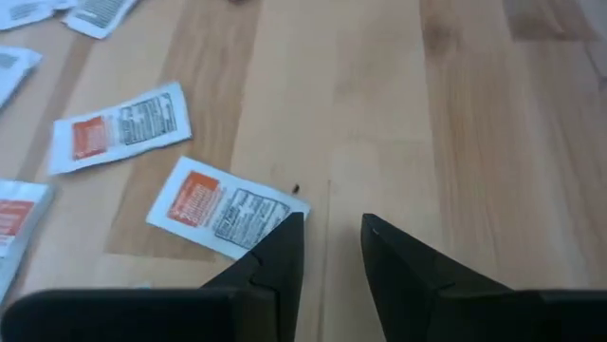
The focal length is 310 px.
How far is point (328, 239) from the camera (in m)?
0.12
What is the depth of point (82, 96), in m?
0.15
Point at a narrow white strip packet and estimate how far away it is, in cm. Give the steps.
Pixel: (101, 137)
Opposite edges: (50, 153), (186, 108)
Span in pixels = √((186 − 50)² + (153 − 108)²) = 143 px
Actual span ≈ 6.4 cm
Depth = focal length × actual span / span in pixels = 310 × 6.4 / 143 = 13.9 cm
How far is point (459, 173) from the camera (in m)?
0.12
